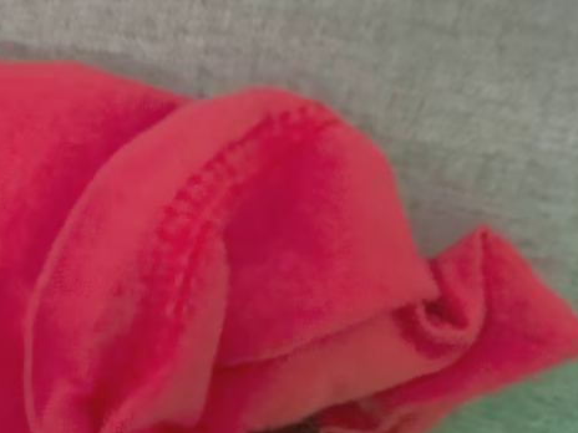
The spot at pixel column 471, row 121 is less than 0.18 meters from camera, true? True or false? True.
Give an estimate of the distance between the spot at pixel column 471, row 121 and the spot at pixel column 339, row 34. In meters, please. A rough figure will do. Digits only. 0.02
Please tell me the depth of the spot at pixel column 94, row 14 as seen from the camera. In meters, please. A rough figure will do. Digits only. 0.10
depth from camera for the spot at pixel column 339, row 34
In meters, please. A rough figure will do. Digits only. 0.09
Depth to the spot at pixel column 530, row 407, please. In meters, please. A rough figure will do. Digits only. 0.09
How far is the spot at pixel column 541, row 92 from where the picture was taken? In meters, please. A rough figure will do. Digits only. 0.09
